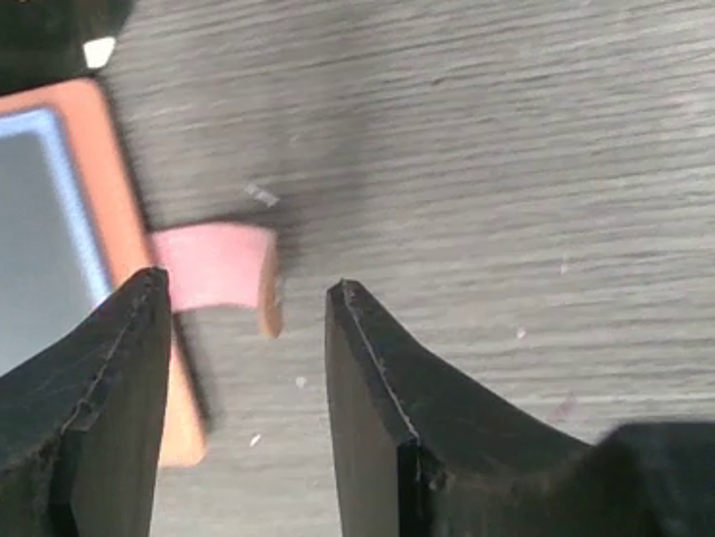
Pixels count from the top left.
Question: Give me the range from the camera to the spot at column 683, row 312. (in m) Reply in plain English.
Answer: The estimated depth of the spot at column 683, row 312 from the camera is 0.197 m.

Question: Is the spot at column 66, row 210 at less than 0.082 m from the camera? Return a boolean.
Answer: False

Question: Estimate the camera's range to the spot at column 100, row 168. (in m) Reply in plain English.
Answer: The range from the camera to the spot at column 100, row 168 is 0.195 m.

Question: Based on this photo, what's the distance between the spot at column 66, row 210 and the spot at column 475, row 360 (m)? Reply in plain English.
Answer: The actual distance between the spot at column 66, row 210 and the spot at column 475, row 360 is close to 0.107 m.

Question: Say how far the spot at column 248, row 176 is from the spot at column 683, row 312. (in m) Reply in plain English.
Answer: Taking depth into account, the spot at column 248, row 176 and the spot at column 683, row 312 are 0.104 m apart.

